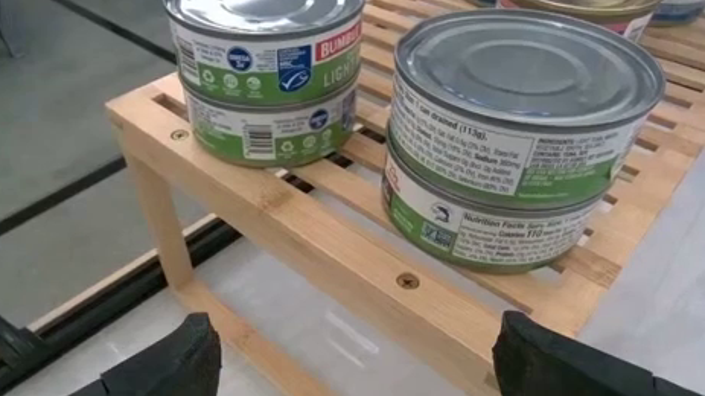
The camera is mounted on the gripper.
### Camera frame question: should the TCP go up or down to point at the can near (264,28)? Use a full sentence.
To line up on the can near (264,28), the camera view shows the gripper should go up.

### Where does the tin near (504,241) sit relative to the end effector, in its frame, along all three axes? Use a full sentence.
In the tool frame, the tin near (504,241) is offset from the fingertips by 5.7 cm to the right, 0.1 cm up and 6.6 cm forward.

### How far off is the can near (264,28) from whoever took this picture? Use a full sentence.
The camera sees the can near (264,28) at a depth of 18.6 cm.

